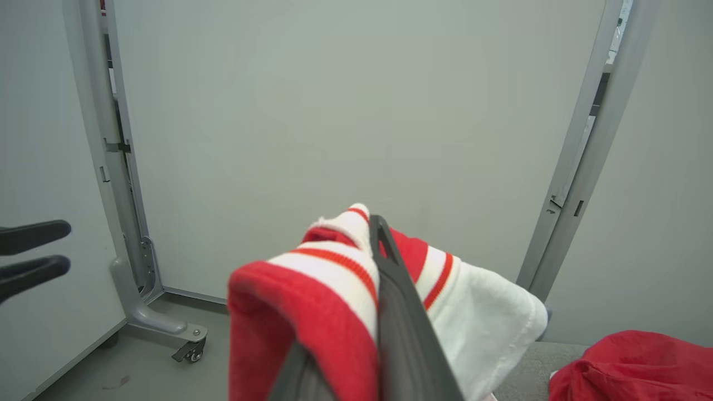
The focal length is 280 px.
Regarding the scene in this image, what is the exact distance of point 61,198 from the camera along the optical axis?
1.614ft

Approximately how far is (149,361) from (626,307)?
1.151 m

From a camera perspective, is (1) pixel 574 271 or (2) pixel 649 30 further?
(1) pixel 574 271

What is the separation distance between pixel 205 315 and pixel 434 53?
3.023 ft

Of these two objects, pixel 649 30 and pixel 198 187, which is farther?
pixel 198 187

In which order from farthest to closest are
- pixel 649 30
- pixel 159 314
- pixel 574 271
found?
pixel 159 314 → pixel 574 271 → pixel 649 30

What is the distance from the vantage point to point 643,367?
0.249m

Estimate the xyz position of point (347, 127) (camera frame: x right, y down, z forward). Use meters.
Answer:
(-0.018, -0.152, 0.574)

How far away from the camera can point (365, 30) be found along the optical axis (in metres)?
0.506

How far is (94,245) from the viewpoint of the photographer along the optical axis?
22.37 inches

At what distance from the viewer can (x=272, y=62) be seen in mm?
549

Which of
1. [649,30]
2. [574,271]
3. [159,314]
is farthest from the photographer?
[159,314]

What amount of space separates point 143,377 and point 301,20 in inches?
34.22

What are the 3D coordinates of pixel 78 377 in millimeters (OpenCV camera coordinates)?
(-651, 417, 592)

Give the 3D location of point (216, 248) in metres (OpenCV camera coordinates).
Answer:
(-0.372, 0.131, 0.725)

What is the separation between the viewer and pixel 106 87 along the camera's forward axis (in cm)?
55.6

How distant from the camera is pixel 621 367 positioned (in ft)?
0.826

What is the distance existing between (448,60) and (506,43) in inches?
4.09

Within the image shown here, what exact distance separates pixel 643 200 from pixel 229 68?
890 mm

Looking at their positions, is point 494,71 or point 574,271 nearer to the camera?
point 494,71

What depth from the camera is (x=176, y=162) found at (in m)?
0.660

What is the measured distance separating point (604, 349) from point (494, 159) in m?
0.359

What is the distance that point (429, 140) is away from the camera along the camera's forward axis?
558 millimetres
